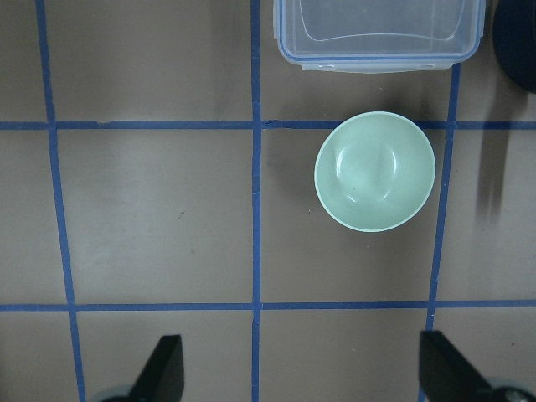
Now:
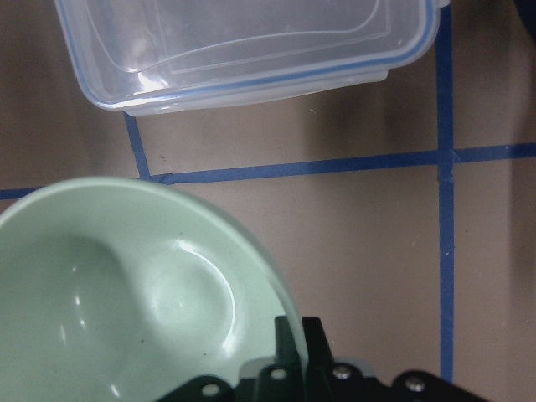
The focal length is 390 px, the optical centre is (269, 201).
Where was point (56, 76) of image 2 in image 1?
[203, 39]
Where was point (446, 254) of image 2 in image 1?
[444, 185]
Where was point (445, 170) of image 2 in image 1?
[450, 133]
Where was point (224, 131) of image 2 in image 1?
[322, 95]
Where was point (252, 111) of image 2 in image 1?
[343, 84]
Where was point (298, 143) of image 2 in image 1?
[369, 108]
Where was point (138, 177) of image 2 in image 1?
[252, 120]
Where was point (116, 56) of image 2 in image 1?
[310, 29]
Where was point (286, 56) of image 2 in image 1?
[405, 47]
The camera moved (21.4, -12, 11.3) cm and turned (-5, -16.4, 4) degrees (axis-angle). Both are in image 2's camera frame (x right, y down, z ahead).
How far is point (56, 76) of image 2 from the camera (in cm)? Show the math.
Match in image 1: (203, 39)
Lens distortion: small
Corrected for the turn = (203, 39) rotated by (5, 16.4, -4) degrees = (302, 1)
Disparity in x = 302 - 56 = 246 px
Pixels from centre = 302 - 269 = 33 px
Depth = (focal length * move right - pixels from centre * move ahead) / disparity = (390 * 21.4 - 33 * 11.3) / 246 = (8346 - 372.9) / 246 = 7973.1 / 246 = 32.4 cm
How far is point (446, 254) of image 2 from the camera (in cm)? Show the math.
Match in image 1: (444, 185)
Lens distortion: small
Corrected for the turn = (444, 185) rotated by (5, 16.4, -4) degrees = (602, 124)
Disparity in x = 602 - 446 = 156 px
Pixels from centre = 602 - 269 = 333 px
Depth = (focal length * move right - pixels from centre * move ahead) / disparity = (390 * 21.4 - 333 * 11.3) / 156 = (8346 - 3762.9) / 156 = 4583.1 / 156 = 29.4 cm
